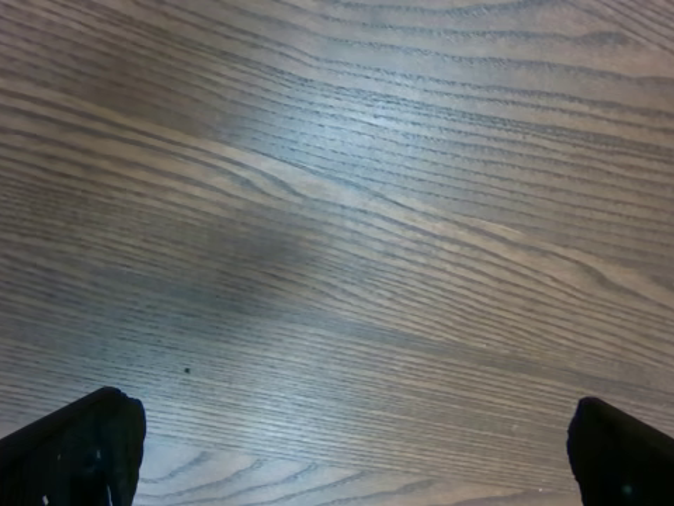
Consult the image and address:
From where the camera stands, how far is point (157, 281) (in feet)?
0.74

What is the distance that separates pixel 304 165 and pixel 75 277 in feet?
0.40

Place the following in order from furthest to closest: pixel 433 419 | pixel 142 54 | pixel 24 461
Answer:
1. pixel 433 419
2. pixel 142 54
3. pixel 24 461

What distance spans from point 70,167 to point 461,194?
0.19m

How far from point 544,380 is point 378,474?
0.12 meters

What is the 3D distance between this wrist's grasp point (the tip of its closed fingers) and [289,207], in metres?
0.15

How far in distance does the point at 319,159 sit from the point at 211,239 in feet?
0.22

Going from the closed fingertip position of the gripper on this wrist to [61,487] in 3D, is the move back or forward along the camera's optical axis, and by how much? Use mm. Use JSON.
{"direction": "back", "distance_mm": 17}

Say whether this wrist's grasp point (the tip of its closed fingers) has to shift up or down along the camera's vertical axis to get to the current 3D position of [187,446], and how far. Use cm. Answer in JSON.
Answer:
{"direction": "down", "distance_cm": 7.1}

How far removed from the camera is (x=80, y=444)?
81 mm

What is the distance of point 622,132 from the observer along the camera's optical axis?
253 mm

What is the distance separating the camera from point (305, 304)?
24.3cm

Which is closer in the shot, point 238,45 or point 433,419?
point 238,45

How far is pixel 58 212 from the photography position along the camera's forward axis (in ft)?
0.69

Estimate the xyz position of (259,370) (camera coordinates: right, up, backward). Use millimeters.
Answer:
(-42, -63, -247)

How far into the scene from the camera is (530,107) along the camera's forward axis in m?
0.24

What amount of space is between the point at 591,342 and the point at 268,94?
245 mm

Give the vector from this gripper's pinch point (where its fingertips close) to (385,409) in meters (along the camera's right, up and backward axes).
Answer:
(0.026, -0.058, -0.172)

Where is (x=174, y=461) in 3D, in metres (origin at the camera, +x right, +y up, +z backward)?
(-0.088, -0.114, -0.251)

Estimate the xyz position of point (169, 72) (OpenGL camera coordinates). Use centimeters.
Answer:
(-7.4, 8.0, -20.5)

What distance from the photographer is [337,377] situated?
25.7cm

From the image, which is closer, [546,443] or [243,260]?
[243,260]

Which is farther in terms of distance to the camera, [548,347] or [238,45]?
[548,347]

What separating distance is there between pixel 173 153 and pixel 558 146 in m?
0.20

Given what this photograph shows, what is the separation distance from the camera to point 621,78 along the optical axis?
24.5 centimetres

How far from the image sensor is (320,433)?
0.26 metres

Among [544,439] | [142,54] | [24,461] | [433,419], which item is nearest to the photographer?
[24,461]
